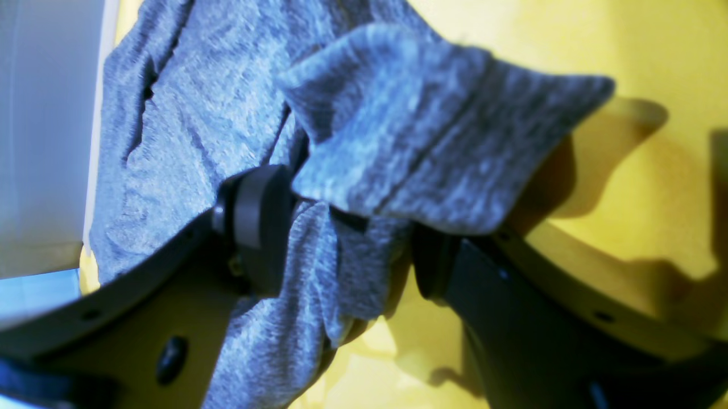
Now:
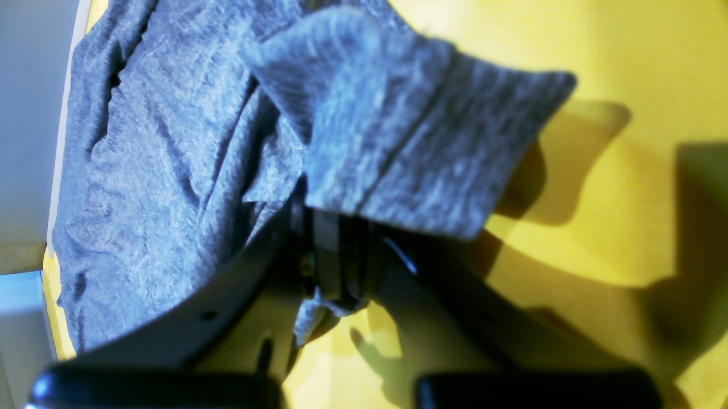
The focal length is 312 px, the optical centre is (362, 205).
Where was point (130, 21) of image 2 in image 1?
[162, 37]
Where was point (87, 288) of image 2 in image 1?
hidden
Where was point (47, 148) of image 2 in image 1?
[81, 154]
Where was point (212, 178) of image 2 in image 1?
hidden
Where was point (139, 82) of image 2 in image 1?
[171, 95]
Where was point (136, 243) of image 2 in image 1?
hidden
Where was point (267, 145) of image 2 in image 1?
[301, 164]
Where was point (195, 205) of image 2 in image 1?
hidden
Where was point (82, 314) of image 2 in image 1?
hidden
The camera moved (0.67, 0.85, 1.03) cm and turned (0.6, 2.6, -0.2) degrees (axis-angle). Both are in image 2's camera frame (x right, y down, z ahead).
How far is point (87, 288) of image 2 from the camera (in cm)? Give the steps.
Match in image 1: hidden, so can't triangulate
Estimated depth ≈ 37.2 cm
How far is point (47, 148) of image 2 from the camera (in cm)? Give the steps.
Match in image 1: (81, 154)
Lens distortion: small
Corrected for the turn = (81, 154) rotated by (-0.6, -2.6, 0.2) degrees = (55, 154)
Disparity in x = 55 − 47 = 8 px, too small to triangulate
Estimated depth ≈ 49.7 cm
